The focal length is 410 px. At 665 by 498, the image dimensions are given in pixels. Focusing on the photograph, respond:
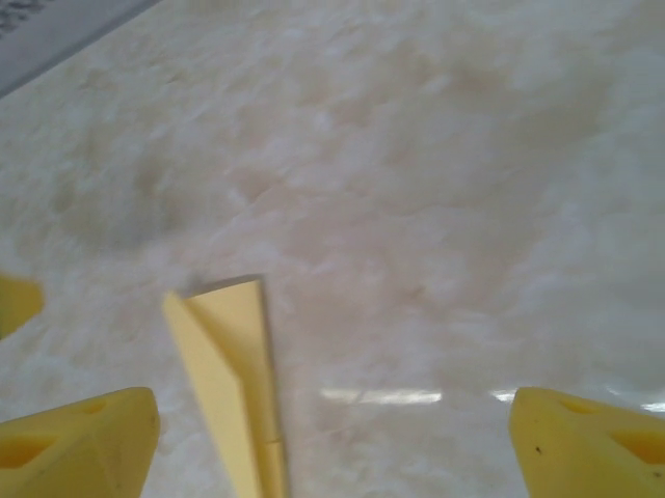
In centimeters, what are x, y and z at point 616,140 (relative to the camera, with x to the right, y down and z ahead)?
(14.1, -5.6, 20.1)

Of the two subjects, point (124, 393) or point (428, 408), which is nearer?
point (124, 393)

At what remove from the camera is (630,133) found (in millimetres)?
199

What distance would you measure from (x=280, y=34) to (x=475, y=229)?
0.232m

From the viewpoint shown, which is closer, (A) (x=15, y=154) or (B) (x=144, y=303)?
(B) (x=144, y=303)

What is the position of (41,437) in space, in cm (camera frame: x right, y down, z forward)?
(-5.0, 3.2, 7.0)

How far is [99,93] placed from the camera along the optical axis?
43.6 centimetres

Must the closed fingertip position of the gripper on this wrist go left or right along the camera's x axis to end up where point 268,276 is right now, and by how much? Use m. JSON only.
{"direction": "left", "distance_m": 0.044}

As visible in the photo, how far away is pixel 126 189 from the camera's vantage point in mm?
371

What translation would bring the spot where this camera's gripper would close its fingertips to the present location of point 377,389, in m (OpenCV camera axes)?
(0.024, 0.040, 0.131)

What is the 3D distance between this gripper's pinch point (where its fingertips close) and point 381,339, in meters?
0.140

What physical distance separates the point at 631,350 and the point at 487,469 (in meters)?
0.084

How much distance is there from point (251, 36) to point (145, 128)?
0.428 feet

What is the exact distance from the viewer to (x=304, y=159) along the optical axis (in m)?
0.286

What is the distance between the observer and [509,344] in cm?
20.0

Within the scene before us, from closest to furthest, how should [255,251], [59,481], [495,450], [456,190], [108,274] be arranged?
[59,481]
[495,450]
[456,190]
[255,251]
[108,274]

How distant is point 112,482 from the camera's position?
77 millimetres

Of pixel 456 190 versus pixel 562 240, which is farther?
pixel 456 190

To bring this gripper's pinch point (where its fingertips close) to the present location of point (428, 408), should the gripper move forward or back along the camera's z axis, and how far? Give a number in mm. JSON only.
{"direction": "forward", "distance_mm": 117}

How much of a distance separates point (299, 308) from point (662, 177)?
20.1cm

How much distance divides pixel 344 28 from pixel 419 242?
0.179 meters

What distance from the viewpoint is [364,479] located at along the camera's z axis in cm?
21.5

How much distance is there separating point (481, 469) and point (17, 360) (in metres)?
0.419

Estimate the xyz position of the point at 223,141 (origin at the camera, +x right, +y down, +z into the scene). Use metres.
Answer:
(-0.088, -0.090, 0.328)

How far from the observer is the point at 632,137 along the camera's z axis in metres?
0.198

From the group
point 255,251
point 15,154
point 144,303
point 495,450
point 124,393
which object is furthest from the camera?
point 15,154

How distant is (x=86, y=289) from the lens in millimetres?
362
